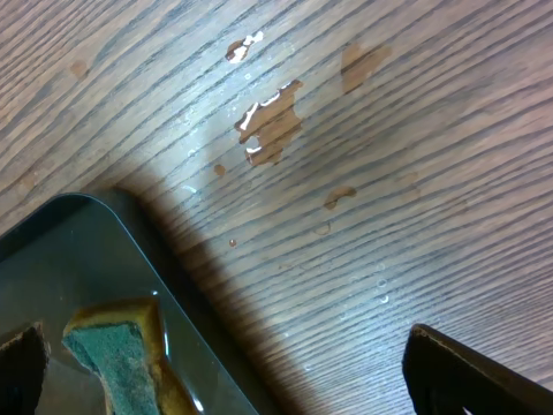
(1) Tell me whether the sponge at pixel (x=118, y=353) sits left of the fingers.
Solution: Yes
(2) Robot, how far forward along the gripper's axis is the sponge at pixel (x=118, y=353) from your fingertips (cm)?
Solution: Approximately 8.7 cm
